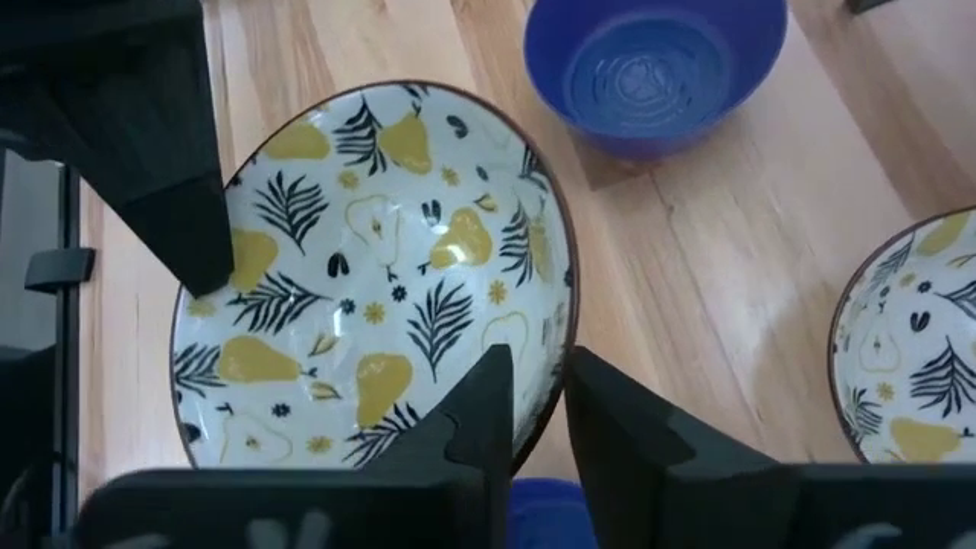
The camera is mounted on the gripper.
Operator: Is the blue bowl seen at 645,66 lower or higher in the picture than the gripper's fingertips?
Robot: Higher.
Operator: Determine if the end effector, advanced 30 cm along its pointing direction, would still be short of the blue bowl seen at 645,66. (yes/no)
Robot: No.
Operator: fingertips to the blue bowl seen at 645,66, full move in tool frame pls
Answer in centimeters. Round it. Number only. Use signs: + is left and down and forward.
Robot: (-7, -7, 20)
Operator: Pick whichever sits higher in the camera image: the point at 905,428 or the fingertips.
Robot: The fingertips.
